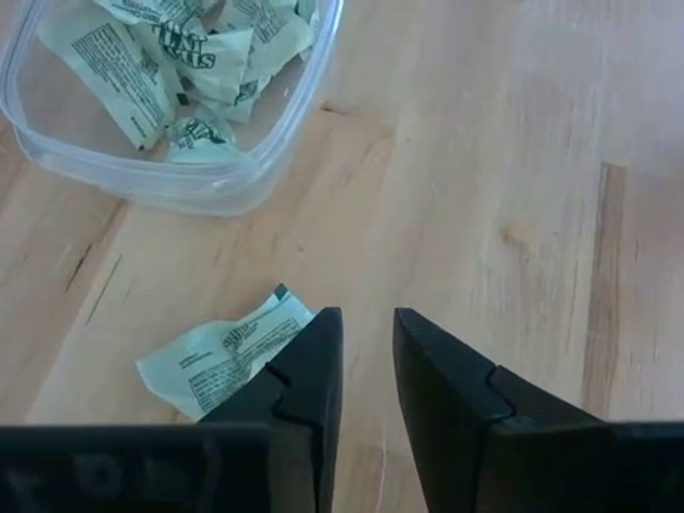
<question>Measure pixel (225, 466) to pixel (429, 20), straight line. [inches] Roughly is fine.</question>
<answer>~9 inches</answer>
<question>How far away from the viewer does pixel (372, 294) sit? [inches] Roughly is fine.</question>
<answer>Looks like 7 inches.</answer>
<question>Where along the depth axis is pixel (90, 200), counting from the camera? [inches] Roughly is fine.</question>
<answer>Estimated at 7 inches.</answer>
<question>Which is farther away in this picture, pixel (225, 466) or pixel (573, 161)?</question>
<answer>Farther: pixel (573, 161)</answer>
